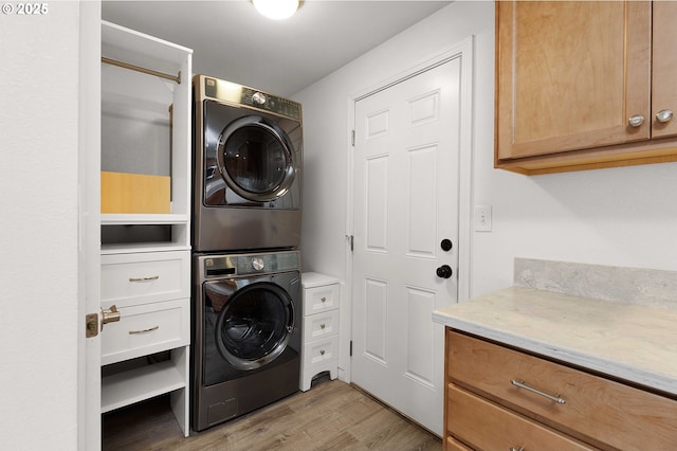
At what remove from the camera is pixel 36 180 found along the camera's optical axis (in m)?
0.44

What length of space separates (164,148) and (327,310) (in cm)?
168

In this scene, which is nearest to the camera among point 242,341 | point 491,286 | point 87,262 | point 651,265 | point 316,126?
point 87,262

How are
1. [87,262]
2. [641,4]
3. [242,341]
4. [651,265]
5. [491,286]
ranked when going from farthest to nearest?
[242,341], [491,286], [651,265], [641,4], [87,262]

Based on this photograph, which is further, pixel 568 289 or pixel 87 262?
pixel 568 289

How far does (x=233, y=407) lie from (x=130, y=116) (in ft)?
6.57

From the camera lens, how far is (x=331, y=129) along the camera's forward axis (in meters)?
2.50

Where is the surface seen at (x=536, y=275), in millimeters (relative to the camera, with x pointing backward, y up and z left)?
(-1385, -224, -883)

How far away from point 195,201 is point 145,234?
673 millimetres

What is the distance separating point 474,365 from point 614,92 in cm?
94

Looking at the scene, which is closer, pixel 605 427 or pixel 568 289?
pixel 605 427

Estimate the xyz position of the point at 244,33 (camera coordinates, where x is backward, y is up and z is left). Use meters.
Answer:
(-1.95, 1.20, 0.59)

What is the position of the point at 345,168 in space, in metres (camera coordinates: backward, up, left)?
(-2.36, 0.43, -0.05)

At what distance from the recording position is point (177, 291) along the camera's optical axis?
167 cm

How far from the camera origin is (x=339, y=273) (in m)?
2.42

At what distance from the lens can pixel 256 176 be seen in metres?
1.97

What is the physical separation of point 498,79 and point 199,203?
5.09 feet

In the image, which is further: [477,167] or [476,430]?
[477,167]

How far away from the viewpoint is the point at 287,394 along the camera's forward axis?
2062 mm

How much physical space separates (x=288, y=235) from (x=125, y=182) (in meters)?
0.95

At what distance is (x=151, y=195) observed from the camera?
1.70 m

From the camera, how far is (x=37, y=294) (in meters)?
0.44

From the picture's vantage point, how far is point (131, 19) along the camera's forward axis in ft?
5.97
